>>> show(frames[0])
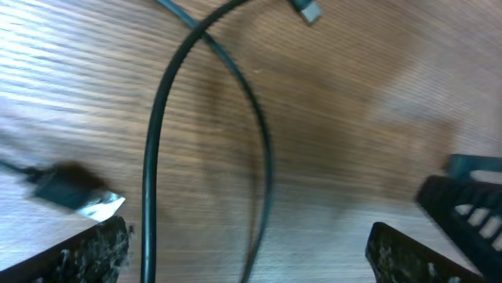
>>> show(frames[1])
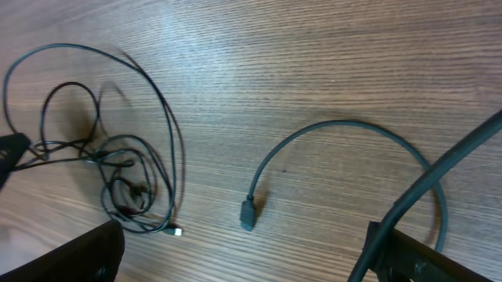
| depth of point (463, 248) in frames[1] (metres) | 0.180 |
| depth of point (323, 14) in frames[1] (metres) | 0.184 |
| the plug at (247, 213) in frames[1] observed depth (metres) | 0.242 |
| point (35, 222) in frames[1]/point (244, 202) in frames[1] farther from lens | point (35, 222) in frames[1] |
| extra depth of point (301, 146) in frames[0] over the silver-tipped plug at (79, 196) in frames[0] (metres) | 0.036 |
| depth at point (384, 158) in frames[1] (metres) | 0.189 |
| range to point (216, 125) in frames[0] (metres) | 0.121 |
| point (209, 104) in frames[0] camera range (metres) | 0.118 |
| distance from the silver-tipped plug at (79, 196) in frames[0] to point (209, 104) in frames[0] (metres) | 0.067 |
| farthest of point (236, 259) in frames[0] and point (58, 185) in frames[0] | point (236, 259) in frames[0] |
